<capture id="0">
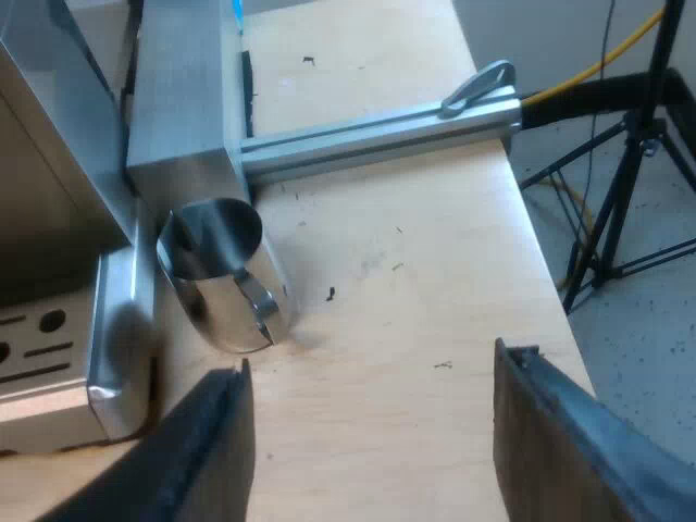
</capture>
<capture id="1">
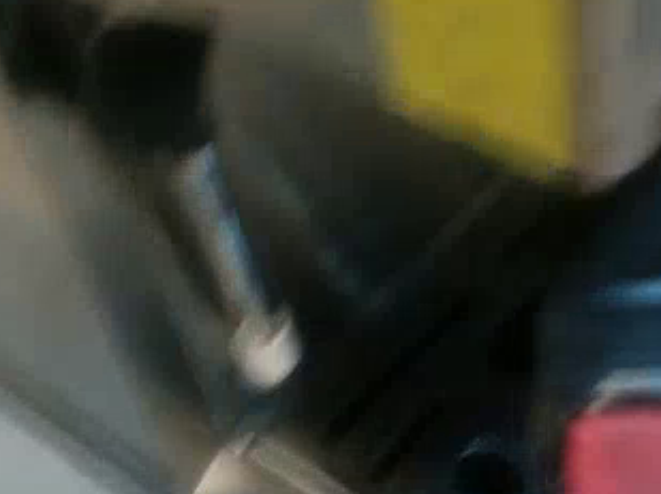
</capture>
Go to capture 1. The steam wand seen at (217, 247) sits 27.6 centimetres from the camera.
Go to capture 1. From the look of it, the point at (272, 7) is 16.3 centimetres from the camera.
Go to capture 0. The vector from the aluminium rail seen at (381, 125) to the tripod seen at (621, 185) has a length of 69.1 centimetres.
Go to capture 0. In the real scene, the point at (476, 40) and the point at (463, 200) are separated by 98.6 centimetres, point to point.
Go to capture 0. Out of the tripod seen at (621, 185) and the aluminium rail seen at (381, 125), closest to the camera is the aluminium rail.
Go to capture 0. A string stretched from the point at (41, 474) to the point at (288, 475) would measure 16.9 centimetres.
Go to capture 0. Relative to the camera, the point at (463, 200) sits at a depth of 54.3 centimetres.
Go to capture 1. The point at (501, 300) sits 35.0 centimetres from the camera.
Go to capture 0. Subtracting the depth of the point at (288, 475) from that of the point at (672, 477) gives -34.7 centimetres.
